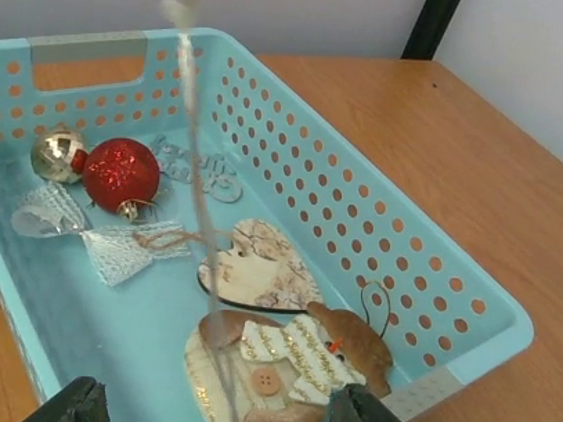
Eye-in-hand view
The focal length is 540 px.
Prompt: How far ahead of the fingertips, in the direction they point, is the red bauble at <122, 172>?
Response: 9.4 inches

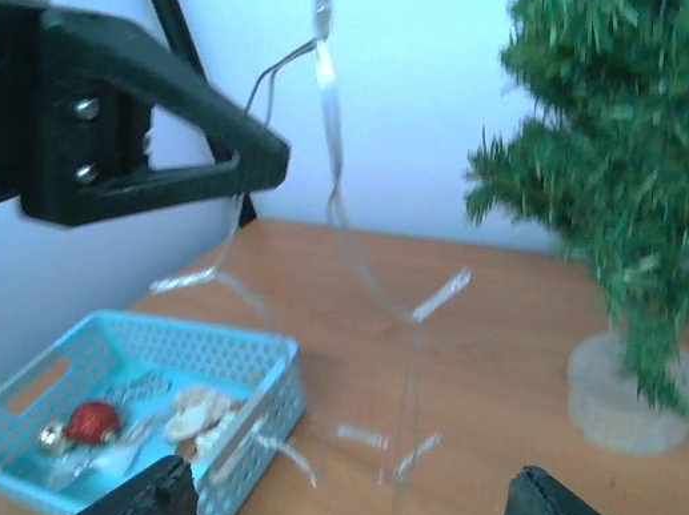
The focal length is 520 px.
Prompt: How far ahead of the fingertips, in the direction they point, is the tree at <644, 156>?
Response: 8.2 inches

